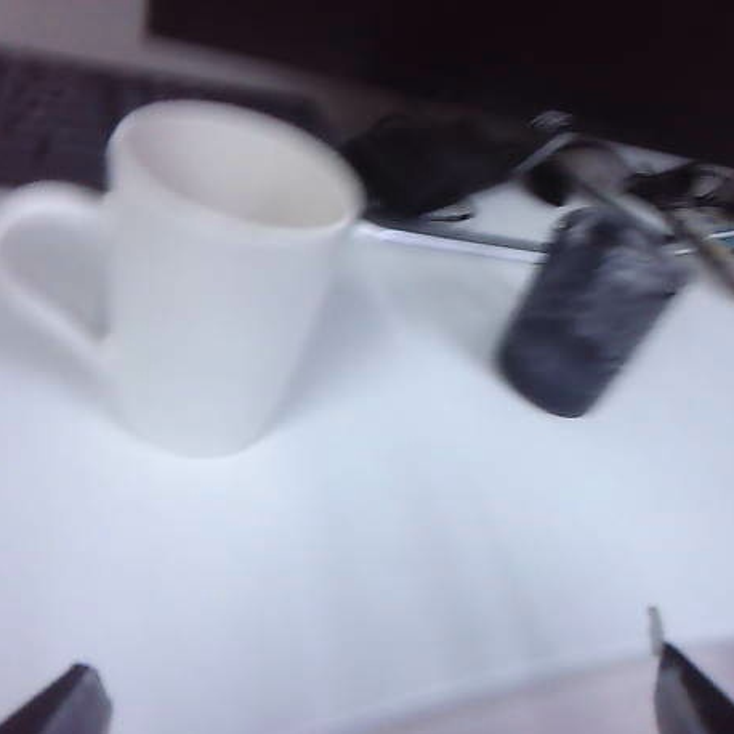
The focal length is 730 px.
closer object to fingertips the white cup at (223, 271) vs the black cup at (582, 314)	the white cup
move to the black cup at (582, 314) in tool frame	right: 7.8 cm, down: 7.2 cm, forward: 28.6 cm
